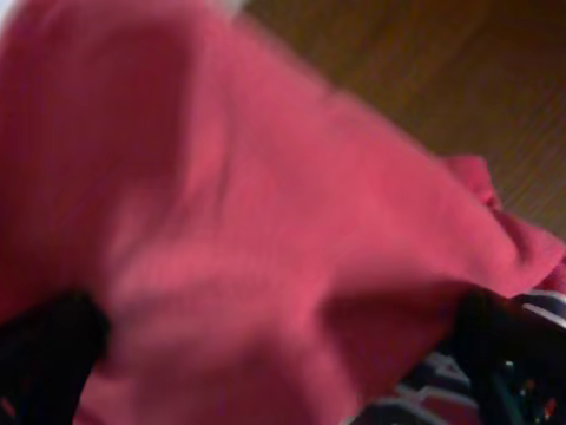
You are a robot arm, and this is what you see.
As seen in the photo, which lies farther from the camera: point (446, 333) or point (419, 21)? point (419, 21)
Give me the range from the camera to point (366, 80). No need to be exact. Say it as you would aloud. twenty-seven centimetres
What depth does the camera see point (539, 142) at? No need to be exact. Say it as you would aloud. twenty-four centimetres
the camera and point (555, 93) less than 60 centimetres apart? (Y/N) Y
